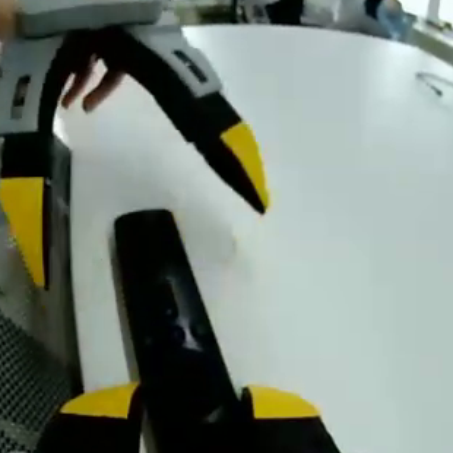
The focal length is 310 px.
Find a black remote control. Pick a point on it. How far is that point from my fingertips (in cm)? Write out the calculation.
Where the fingertips would meet: pixel (213, 364), depth ~ 12.8 cm
Black remote control: pixel (190, 398), depth ~ 10.9 cm
Ahead = object depth - fingertip depth = 10.9 - 12.8 = -1.9 cm
Right of the fingertips ~ -1.0 cm
Down from the fingertips ~ 0.7 cm
Distance = sqrt(ahead**2 + right**2 + down**2) = sqrt((-1.9)**2 + (-1.0)**2 + 0.7**2) = 2.3 cm
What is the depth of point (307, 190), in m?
0.217
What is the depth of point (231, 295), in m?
0.165
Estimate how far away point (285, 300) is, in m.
0.160
